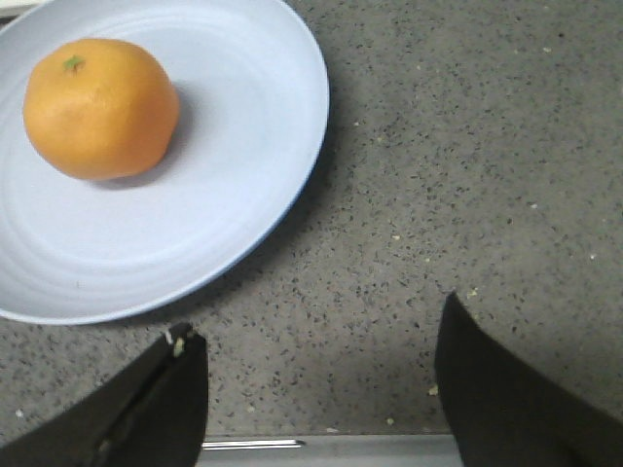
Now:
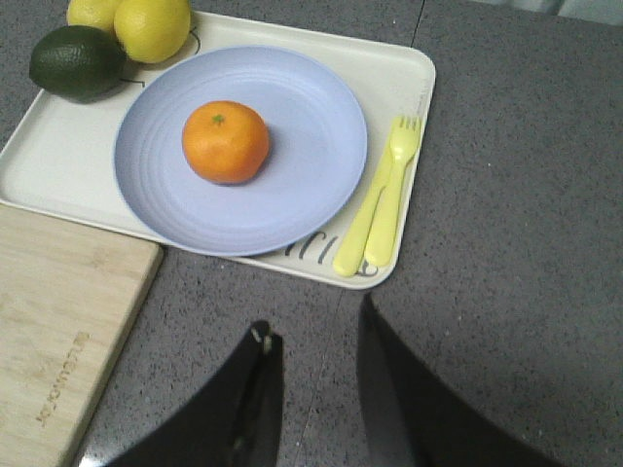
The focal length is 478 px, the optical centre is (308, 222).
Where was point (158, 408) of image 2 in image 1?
out of view
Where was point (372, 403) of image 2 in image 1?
on the gripper
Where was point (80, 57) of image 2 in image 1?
out of view
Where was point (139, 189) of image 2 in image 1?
out of view
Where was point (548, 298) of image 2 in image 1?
out of view
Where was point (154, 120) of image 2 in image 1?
out of view
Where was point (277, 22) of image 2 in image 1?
out of view
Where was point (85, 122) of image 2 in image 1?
out of view
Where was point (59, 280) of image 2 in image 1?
out of view
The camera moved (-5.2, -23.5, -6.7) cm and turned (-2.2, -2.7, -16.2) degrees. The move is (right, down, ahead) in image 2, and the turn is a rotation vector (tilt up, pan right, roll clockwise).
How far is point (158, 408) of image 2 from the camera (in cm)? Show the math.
Match in image 1: out of view, so can't triangulate
Depth by eye ~ 36.5 cm
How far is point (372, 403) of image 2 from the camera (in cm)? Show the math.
Match in image 1: it moves with the camera, so can't triangulate
Depth by eye ~ 9.6 cm
